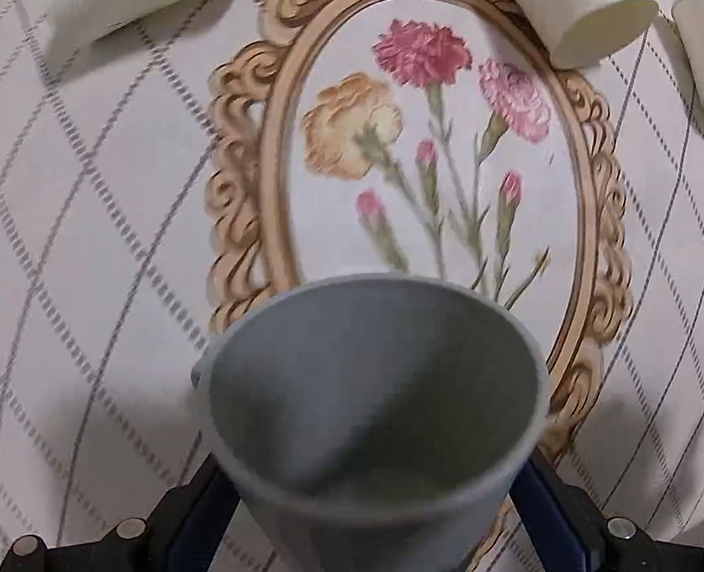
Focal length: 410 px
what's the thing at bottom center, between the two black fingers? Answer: a grey cup or small bucket
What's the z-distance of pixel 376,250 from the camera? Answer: ~17.4cm
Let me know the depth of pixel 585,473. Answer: ~18.4cm
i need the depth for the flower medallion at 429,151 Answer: ~17.7cm
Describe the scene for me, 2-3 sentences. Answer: A grey, open-topped container sits between two black gripper fingers, and it looks empty. Under it is a light cloth with dashed diagonal lines and an oval ornate frame printed around pink, red and yellow flowers. A few pale objects are cut off along the top and right edges.
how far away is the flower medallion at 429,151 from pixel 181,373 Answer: ~14.8cm
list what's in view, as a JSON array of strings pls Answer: ["grey cup-like container", "patterned tablecloth with a framed flower print", "black gripper fingers", "pale cup-like object at top right", "partial pale object at right edge", "partial white object at top left"]
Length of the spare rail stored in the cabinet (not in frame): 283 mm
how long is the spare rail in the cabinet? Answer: The spare rail is 283 mm long.
